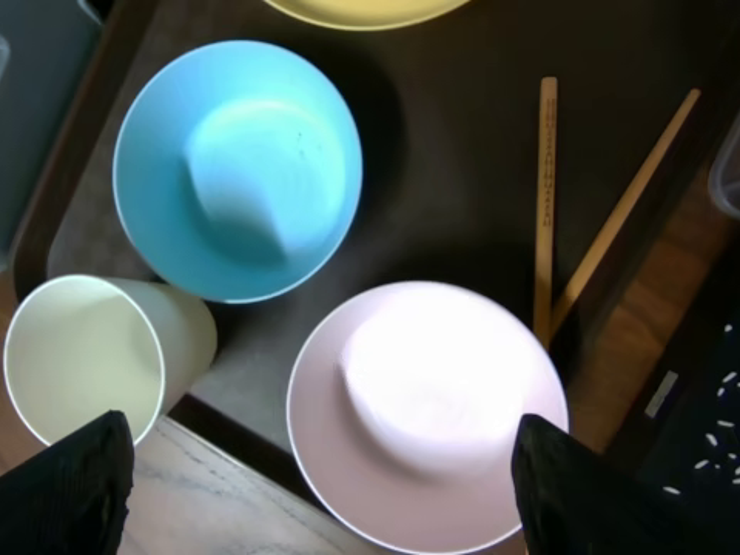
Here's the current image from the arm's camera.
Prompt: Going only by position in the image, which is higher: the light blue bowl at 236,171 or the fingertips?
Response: The light blue bowl at 236,171.

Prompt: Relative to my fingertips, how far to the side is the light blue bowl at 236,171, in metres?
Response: Left 0.045 m.

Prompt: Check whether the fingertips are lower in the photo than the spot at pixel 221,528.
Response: No.

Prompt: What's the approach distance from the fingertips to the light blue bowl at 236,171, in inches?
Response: 7.9 in.

